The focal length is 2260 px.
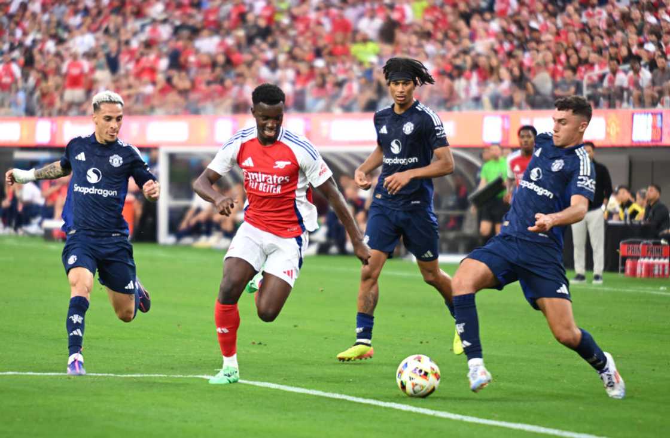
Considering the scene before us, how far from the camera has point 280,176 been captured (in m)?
17.2

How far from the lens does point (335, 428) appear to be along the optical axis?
13.2 m

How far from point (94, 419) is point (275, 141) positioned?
167 inches

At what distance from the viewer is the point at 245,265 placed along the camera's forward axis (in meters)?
16.7

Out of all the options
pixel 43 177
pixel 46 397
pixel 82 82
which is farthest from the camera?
pixel 82 82

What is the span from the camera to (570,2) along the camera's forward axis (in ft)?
152

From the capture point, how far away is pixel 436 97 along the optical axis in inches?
1887

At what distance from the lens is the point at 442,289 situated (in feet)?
69.5

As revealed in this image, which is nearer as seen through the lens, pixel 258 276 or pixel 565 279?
pixel 565 279

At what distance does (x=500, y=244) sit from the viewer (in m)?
16.0

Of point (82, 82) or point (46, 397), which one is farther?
point (82, 82)

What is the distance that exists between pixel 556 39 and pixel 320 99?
27.4 ft

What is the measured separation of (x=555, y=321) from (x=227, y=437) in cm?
374

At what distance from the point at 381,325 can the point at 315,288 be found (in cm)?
935

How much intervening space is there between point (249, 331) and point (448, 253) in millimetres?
25492

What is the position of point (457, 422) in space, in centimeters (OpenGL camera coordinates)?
(74, -123, -1368)

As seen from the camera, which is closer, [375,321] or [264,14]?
[375,321]

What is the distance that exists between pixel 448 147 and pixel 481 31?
32392 mm

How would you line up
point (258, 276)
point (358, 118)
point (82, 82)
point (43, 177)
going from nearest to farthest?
point (43, 177) < point (258, 276) < point (358, 118) < point (82, 82)

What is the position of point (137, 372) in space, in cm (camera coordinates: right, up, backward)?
(-154, -120, -1762)

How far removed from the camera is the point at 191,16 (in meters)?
67.2

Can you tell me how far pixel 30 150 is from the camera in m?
66.7

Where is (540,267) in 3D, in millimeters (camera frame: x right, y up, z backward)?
(1427, -335, -15703)
